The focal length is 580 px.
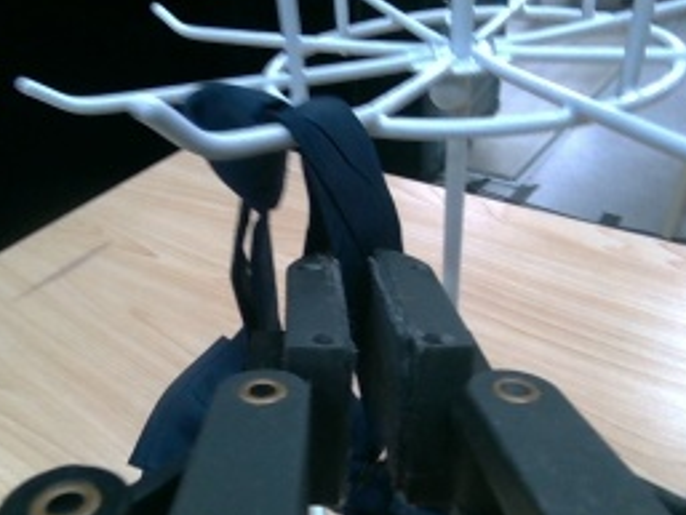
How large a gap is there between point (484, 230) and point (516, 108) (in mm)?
1899

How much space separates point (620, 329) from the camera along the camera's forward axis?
34.9cm

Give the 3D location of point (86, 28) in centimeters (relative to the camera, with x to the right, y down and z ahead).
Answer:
(-41.4, -37.1, 91.8)

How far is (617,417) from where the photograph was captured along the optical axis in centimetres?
29.8

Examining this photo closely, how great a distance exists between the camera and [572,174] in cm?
178.9

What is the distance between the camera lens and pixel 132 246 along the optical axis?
1.510 ft

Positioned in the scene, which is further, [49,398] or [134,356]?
[134,356]

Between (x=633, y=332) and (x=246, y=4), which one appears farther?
(x=246, y=4)

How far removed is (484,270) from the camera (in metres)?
0.402

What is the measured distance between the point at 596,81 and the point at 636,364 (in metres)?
2.325

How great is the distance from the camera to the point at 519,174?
5.960ft

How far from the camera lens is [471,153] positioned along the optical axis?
77.04 inches

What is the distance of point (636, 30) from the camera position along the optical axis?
0.386ft

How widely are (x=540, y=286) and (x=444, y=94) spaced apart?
261 mm

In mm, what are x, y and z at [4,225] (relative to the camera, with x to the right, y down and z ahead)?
(-536, -51, 885)

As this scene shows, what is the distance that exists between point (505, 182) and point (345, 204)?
176.1 centimetres

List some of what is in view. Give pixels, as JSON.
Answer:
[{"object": "white wire rack hook", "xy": [145, 110]}, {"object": "dark navy fabric bow tie", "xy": [340, 193]}]

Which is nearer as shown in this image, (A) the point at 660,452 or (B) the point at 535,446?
(B) the point at 535,446
